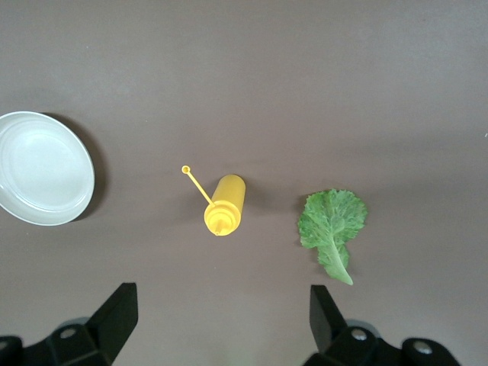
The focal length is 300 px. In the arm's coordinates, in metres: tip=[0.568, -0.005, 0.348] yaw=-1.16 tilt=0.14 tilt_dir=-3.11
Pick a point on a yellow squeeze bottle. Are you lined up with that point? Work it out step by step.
Yellow squeeze bottle: at (224, 210)
Going straight down, the gripper lands at: (248, 169)
Gap right in the picture ≈ -0.024 m
Gap up in the picture ≈ -0.022 m
Picture right, in the arm's axes = (cos(yaw), sin(yaw)) = (cos(-1.16), sin(-1.16)) = (0.399, -0.917)
Picture up, in the arm's axes = (-sin(yaw), cos(yaw)) = (0.917, 0.399)
Move = gap right × picture right + gap up × picture up = -0.024 × (0.399, -0.917) + (-0.022) × (0.917, 0.399) = (-0.030, 0.013) m
Goal = tip + move = (0.568, -0.005) + (-0.030, 0.013) = (0.538, 0.008) m
Distance to move = √((-0.030)² + 0.013²) = 0.033 m
Lined up (within 0.02 m)? 0.033 ≥ 0.02, so no
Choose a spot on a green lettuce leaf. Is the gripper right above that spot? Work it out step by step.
Green lettuce leaf: at (332, 217)
Going straight down, the gripper lands at: (248, 169)
Gap right in the picture ≈ 0.142 m
Gap up in the picture ≈ -0.079 m
Picture right, in the arm's axes = (cos(yaw), sin(yaw)) = (cos(-1.16), sin(-1.16)) = (0.399, -0.917)
Picture up, in the arm's axes = (-sin(yaw), cos(yaw)) = (0.917, 0.399)
Move = gap right × picture right + gap up × picture up = 0.142 × (0.399, -0.917) + (-0.079) × (0.917, 0.399) = (-0.016, -0.162) m
Goal = tip + move = (0.568, -0.005) + (-0.016, -0.162) = (0.552, -0.167) m
Distance to move = √((-0.016)² + (-0.162)²) = 0.163 m
Lined up (within 0.02 m)? 0.163 ≥ 0.02, so no
